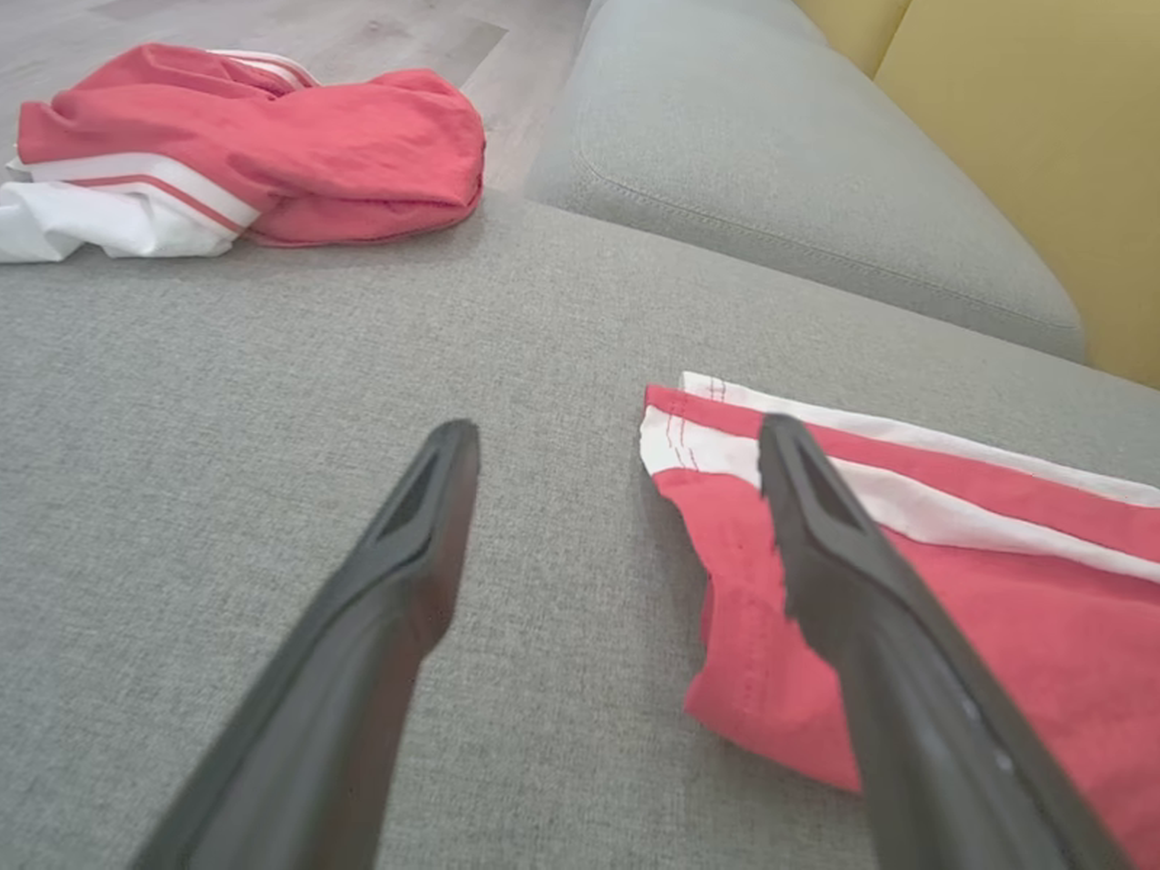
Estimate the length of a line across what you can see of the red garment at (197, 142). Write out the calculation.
Physical span: about 20.8 cm
Edges: (19, 125), (483, 170)
Span in pixels = sqrt((483 - 19)^2 + (170 - 125)^2) = 466 px
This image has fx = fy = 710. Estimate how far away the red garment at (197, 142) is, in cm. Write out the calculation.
Distance from the camera = focal length * physical span / span in pixels = 710 * 20.8 / 466 = 31.7 cm
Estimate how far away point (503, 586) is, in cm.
20.9
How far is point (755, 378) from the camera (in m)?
0.328
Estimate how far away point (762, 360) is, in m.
0.344
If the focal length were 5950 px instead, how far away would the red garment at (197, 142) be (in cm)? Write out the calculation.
Distance from the camera = focal length * physical span / span in pixels = 5950 * 20.8 / 466 = 265.6 cm
